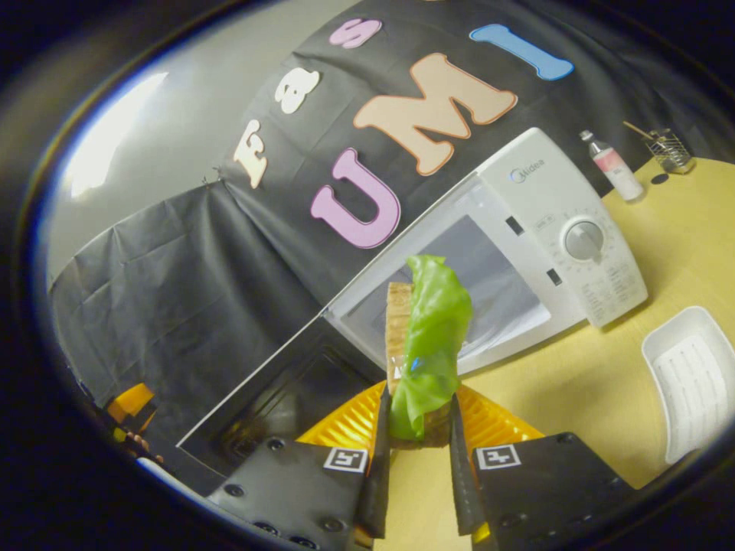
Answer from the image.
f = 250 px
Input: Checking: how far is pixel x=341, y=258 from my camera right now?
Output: About 87.7 centimeters from the camera.
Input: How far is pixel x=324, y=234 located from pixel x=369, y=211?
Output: Best guess: 22.2 centimeters.
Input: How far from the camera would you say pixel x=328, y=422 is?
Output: Close to 9.0 centimeters.
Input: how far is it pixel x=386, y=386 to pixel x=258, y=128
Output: Around 115.5 centimeters, point to point.
